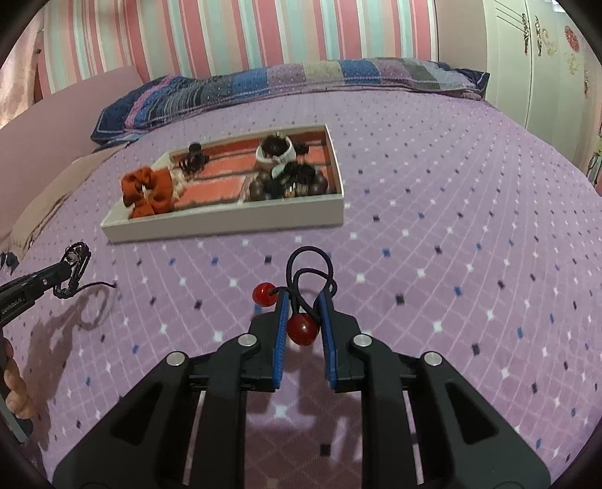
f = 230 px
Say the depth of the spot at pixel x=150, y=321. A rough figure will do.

17 cm

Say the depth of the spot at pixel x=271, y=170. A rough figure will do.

29 cm

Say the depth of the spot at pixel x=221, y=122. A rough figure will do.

64 cm

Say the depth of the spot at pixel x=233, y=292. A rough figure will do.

18 cm

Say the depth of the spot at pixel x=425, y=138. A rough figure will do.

39 cm

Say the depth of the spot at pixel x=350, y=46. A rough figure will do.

113 cm

